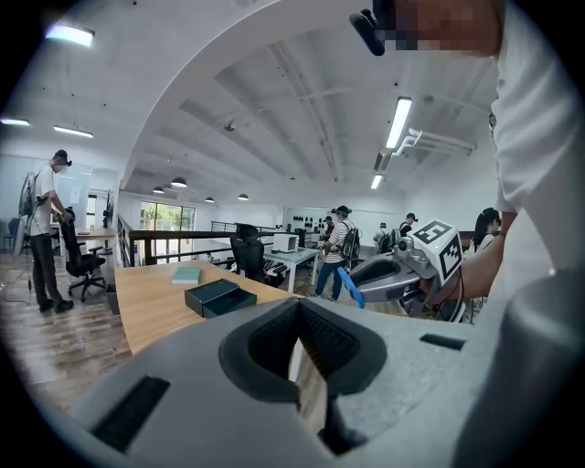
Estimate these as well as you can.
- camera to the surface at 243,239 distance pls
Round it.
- Roughly 1.4m.
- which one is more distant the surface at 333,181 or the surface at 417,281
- The surface at 333,181.
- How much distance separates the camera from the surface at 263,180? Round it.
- Roughly 6.3m.
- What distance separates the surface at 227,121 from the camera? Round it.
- Roughly 2.7m.
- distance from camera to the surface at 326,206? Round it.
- Roughly 5.8m.
